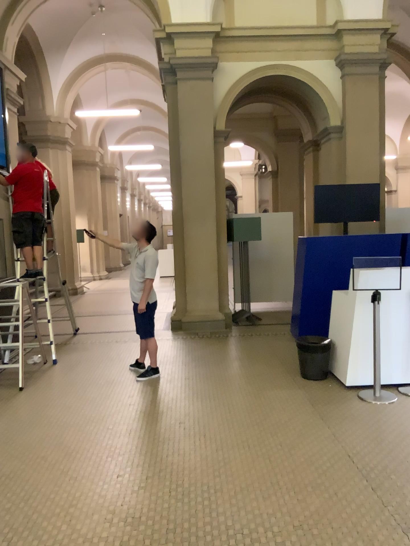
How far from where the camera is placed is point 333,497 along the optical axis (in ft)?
8.74

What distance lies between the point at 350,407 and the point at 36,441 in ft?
8.57

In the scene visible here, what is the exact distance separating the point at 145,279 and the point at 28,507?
2.59 m

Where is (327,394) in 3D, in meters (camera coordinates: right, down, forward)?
(1.14, 1.16, 4.31)

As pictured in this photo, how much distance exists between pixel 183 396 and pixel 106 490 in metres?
1.60

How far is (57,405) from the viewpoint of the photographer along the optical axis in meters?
4.23

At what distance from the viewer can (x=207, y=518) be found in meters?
2.51

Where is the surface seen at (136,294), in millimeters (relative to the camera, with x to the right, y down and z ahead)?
(-748, 248, 4945)

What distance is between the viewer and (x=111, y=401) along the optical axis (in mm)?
4309

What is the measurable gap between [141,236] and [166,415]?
6.20 feet

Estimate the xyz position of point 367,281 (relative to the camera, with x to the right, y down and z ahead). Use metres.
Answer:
(1.55, 0.10, 4.40)

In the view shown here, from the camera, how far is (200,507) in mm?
2605

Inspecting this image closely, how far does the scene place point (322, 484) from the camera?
2797 millimetres

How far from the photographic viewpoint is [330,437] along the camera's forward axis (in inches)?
134

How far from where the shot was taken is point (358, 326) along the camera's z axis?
4258mm

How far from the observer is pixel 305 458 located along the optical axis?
311cm

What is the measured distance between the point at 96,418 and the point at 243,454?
4.63ft
